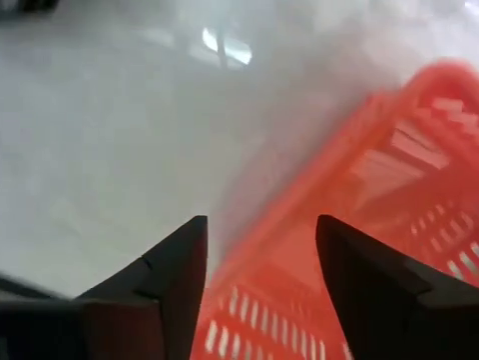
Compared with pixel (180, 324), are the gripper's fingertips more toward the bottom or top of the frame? top
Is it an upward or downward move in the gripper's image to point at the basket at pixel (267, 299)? down
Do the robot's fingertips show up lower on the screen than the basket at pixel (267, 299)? no
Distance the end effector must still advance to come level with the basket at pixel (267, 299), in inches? 2.6 inches
